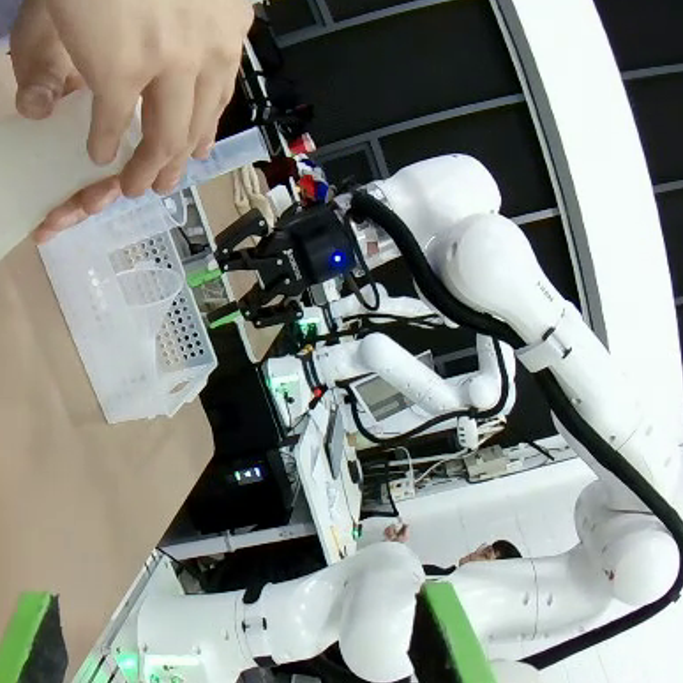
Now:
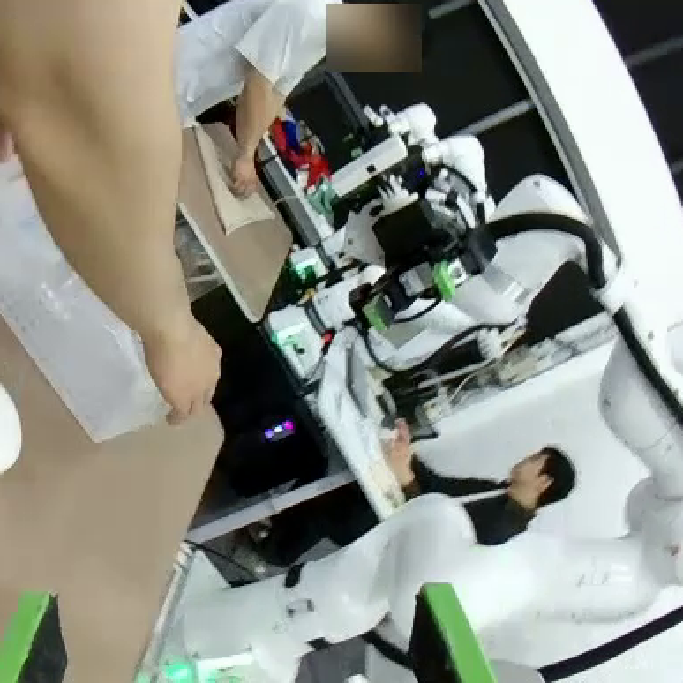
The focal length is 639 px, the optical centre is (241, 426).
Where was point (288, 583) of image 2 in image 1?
[246, 599]
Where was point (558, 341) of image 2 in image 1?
[534, 447]
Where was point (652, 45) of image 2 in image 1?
[680, 179]
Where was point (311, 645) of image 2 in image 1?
[256, 661]
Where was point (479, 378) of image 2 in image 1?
[448, 467]
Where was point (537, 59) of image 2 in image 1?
[571, 171]
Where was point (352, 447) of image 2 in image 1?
[318, 501]
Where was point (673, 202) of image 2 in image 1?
[672, 333]
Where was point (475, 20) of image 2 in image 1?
[521, 120]
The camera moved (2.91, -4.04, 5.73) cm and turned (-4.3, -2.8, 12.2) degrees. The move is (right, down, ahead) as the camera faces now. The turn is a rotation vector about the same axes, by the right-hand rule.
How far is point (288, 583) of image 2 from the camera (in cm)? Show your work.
Same point in image 1: (246, 599)
Lens distortion: small
Corrected for the turn = (246, 599) rotated by (4.3, 2.8, -12.2) degrees = (308, 541)
Parallax in y = 541 - 583 = -42 px
Pixels from centre = 541 - 426 = 115 px
Depth = (focal length * move down - pixels from centre * move ahead) / parallax = (639 * (-4.04) - 115 * 5.73) / (-42) = (-2581.56 - 658.95) / (-42) = -3240.51 / (-42) = 77.2 cm
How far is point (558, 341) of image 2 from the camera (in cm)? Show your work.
Same point in image 1: (534, 447)
Lens distortion: too large to triangulate
Estimated depth ~ 421.9 cm
